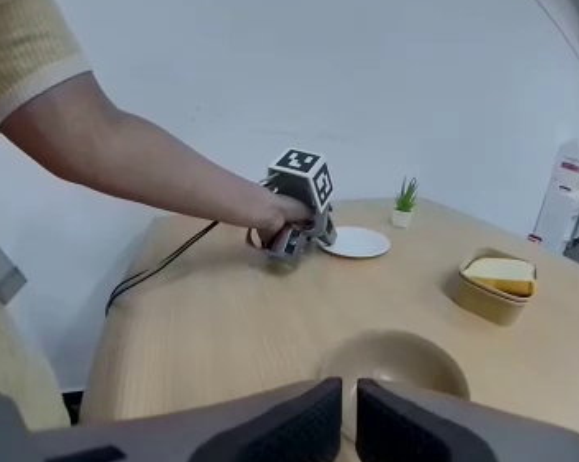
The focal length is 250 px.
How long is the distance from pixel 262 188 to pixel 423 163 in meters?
0.920

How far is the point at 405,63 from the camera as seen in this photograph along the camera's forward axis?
81.0 centimetres

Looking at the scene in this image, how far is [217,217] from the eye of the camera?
33.0cm

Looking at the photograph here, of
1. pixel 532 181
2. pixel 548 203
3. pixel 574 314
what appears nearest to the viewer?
pixel 574 314

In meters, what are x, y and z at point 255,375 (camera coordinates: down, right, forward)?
(0.141, -0.039, 0.226)

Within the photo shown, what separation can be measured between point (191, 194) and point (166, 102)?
21.28 inches

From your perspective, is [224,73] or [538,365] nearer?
[538,365]

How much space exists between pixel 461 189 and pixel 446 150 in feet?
0.877

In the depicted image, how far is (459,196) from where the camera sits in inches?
44.58

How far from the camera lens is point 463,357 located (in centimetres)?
21.2

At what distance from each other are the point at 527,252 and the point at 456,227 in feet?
0.703

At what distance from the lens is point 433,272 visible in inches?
15.49

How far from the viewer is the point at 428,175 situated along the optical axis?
40.01 inches

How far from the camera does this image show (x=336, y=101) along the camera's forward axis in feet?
2.626

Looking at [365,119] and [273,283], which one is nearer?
[273,283]

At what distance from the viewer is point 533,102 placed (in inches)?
43.21

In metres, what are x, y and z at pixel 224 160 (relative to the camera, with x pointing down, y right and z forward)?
(-0.214, -0.200, 0.772)

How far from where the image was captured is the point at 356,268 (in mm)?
419

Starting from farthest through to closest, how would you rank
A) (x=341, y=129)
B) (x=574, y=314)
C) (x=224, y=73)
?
(x=341, y=129)
(x=224, y=73)
(x=574, y=314)

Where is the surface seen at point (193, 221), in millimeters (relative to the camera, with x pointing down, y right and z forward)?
(-29, -259, 681)

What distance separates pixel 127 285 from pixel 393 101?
99.0 centimetres

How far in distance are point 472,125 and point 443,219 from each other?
0.731 metres

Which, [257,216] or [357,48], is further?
[357,48]
